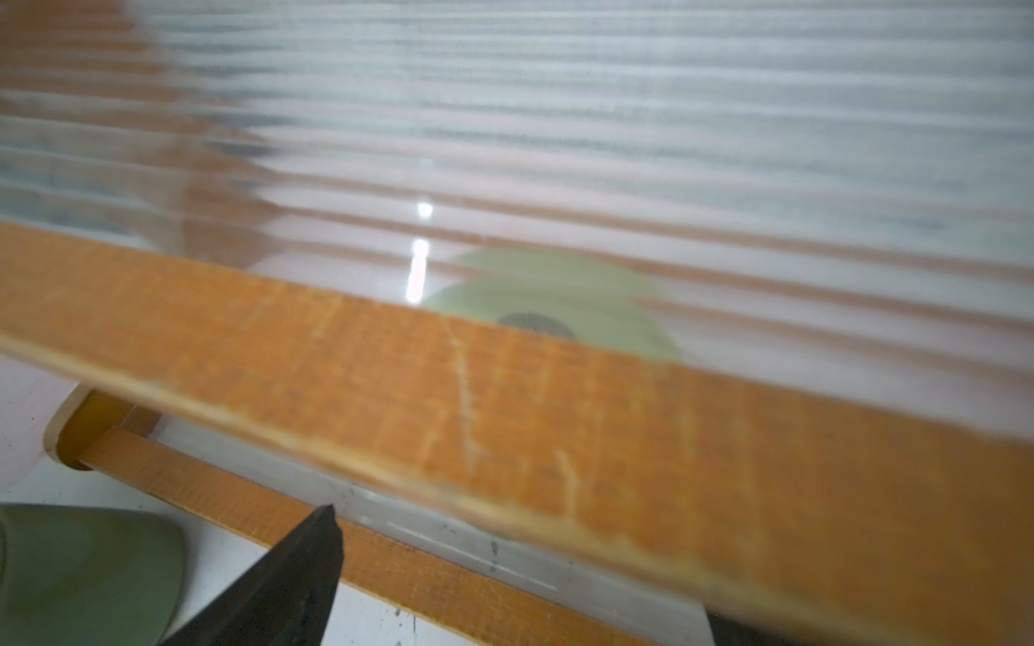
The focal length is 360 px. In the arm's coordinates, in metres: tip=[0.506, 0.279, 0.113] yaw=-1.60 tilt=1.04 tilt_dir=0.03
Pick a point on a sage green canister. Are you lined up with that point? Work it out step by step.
Sage green canister: pixel (91, 566)
Spot straight below the gripper: (513, 522)
Offset right in the picture: about -0.181 m
Offset up in the picture: about -0.011 m
Picture right, in the arm's axes = (cos(yaw), sin(yaw)) = (cos(-1.60), sin(-1.60)) = (-0.029, -1.000)
Picture up, in the arm's axes = (-sin(yaw), cos(yaw)) = (1.000, -0.029)
Move = offset right * picture right + offset up * picture up = -0.181 * (-0.029, -1.000) + (-0.011) * (1.000, -0.029) = (-0.006, 0.181) m
New position = tip + move = (0.506, 0.279) + (-0.006, 0.181) = (0.500, 0.460) m
Distance to move = sqrt((-0.006)^2 + 0.181^2) = 0.181 m
Lined up (within 0.02 m)? 0.181 >= 0.02, so no
